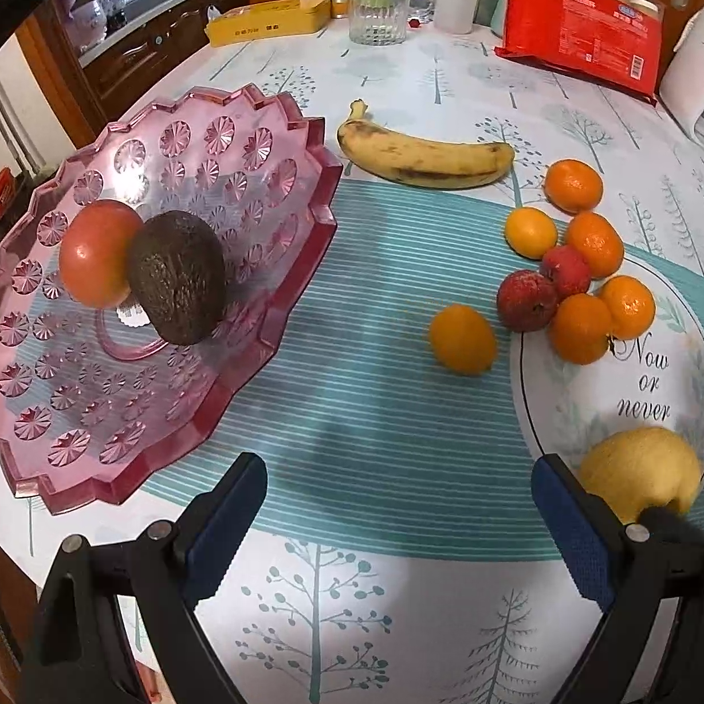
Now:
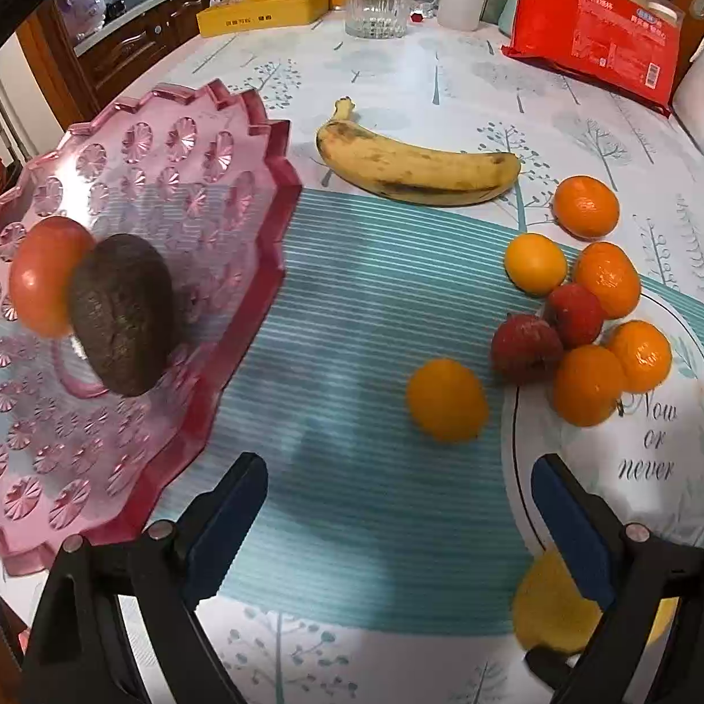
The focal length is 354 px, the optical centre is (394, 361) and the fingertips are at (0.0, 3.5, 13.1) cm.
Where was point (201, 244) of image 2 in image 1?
[245, 221]
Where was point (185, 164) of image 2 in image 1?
[224, 156]
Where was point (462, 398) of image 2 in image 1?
[475, 337]
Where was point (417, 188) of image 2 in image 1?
[427, 174]
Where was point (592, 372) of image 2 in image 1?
[584, 316]
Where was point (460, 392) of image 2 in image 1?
[473, 332]
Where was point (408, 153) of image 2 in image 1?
[417, 145]
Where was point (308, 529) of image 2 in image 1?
[344, 459]
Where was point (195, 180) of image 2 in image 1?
[235, 170]
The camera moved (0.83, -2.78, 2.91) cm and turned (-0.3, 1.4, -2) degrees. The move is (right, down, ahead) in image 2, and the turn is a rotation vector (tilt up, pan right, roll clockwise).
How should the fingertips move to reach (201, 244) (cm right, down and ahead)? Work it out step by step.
Match in image 1: (245, 221)
Lens distortion: too large to triangulate
Estimated depth ≈ 15.5 cm
Right of the camera ≈ -10.0 cm
Down from the camera ≈ -6.1 cm
Offset = (right, down, depth) - fingertips = (-10.0, -6.1, 15.5) - (0.0, 3.5, 13.1) = (-10.0, -9.6, 2.4) cm
If I closed now, would that point be between the fingertips? no
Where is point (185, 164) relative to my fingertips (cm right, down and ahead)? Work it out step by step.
Match in image 1: (224, 156)
Lens distortion: too large to triangulate
Estimated depth ≈ 15.8 cm
Right of the camera ≈ -12.4 cm
Down from the camera ≈ -11.7 cm
Offset = (right, down, depth) - fingertips = (-12.4, -11.7, 15.8) - (0.0, 3.5, 13.1) = (-12.4, -15.2, 2.7) cm
If I closed now, would that point be between the fingertips? no
